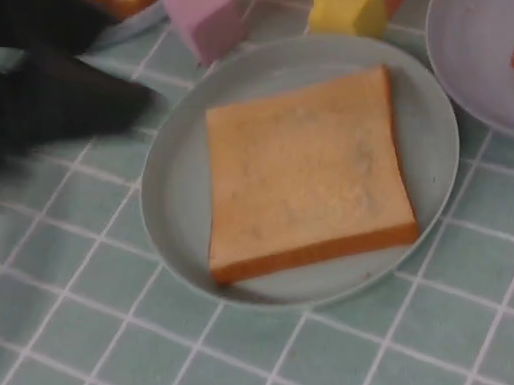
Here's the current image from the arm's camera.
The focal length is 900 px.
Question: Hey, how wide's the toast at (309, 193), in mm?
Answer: 105

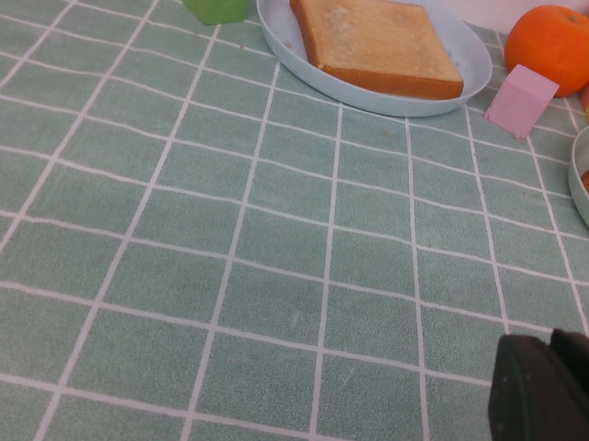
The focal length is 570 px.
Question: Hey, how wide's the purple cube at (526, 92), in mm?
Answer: 35

